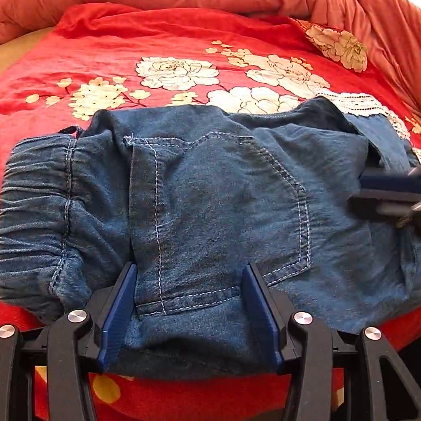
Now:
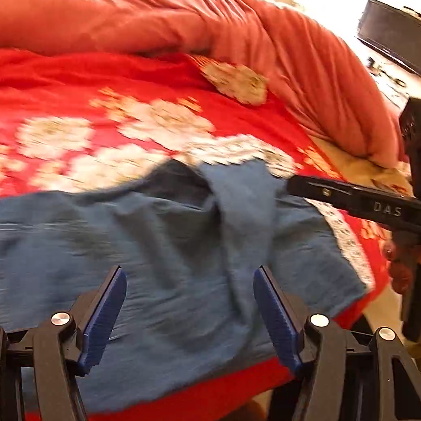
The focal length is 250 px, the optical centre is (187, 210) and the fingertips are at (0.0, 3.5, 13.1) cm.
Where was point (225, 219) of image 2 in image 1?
[381, 158]
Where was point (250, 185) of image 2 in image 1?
[386, 136]
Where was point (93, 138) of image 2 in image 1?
[221, 77]
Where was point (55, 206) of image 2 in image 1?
[217, 121]
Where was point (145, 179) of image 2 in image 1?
[299, 112]
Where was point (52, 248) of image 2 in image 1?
[227, 162]
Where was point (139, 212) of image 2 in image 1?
[306, 139]
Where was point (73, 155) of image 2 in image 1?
[205, 89]
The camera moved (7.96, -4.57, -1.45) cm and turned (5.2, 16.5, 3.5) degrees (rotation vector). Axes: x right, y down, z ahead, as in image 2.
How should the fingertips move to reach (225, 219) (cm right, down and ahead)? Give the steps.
Match in image 1: (381, 158)
Lens distortion: too large to triangulate
Depth ≈ 24.0 cm
Right of the camera = (x - centre x) · depth / focal length = (225 - 187) · 24.0 / 250 = 3.6 cm
Down from the camera = (y - centre y) · depth / focal length = (219 - 210) · 24.0 / 250 = 0.9 cm
Offset = (right, down, depth) - fingertips = (3.6, 0.9, 24.0) - (0.0, 3.5, 13.1) = (3.6, -2.6, 10.9) cm
Would closing now pinch that exact spot? no
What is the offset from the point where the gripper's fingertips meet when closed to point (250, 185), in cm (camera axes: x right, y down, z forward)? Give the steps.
Match in image 1: (386, 136)
Lens distortion: too large to triangulate
Depth ≈ 28.3 cm
Right of the camera ≈ 7.4 cm
Down from the camera ≈ -2.9 cm
Offset = (right, down, depth) - fingertips = (7.4, -2.9, 28.3) - (0.0, 3.5, 13.1) = (7.4, -6.4, 15.2) cm
Would closing now pinch that exact spot? no
